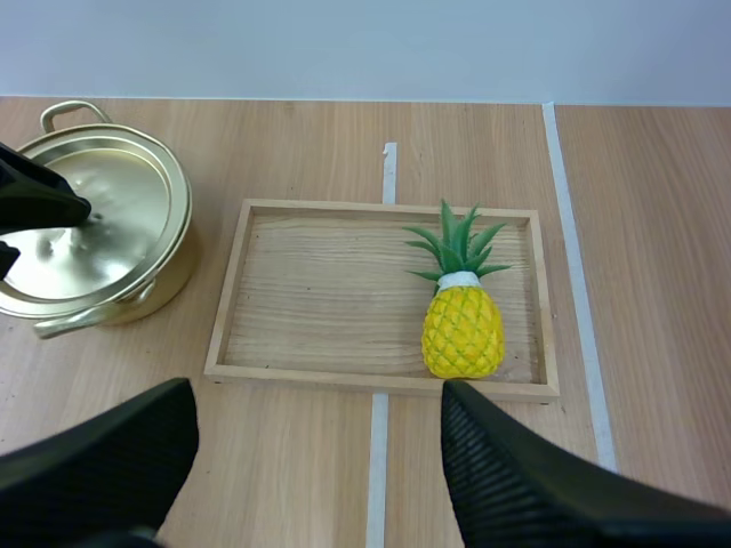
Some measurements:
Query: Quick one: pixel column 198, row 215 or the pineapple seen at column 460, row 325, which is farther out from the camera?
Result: pixel column 198, row 215
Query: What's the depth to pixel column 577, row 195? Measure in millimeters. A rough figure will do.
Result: approx. 412 millimetres
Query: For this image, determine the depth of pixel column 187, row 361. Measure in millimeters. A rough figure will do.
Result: approx. 359 millimetres
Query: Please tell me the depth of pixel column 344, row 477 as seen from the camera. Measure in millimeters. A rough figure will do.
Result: approx. 318 millimetres
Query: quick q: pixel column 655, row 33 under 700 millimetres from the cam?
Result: yes
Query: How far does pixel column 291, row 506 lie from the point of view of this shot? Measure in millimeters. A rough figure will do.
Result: approx. 311 millimetres
